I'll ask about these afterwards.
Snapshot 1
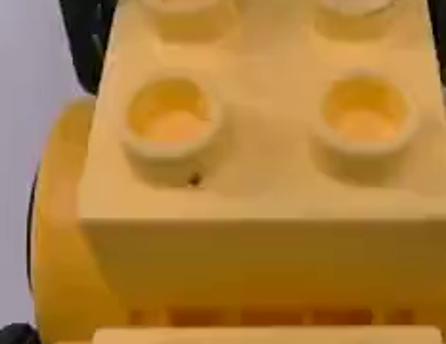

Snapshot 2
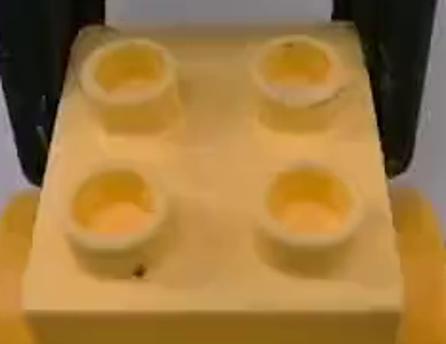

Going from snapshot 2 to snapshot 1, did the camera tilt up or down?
down
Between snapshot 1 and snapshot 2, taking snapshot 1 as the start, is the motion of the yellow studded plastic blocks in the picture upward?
no
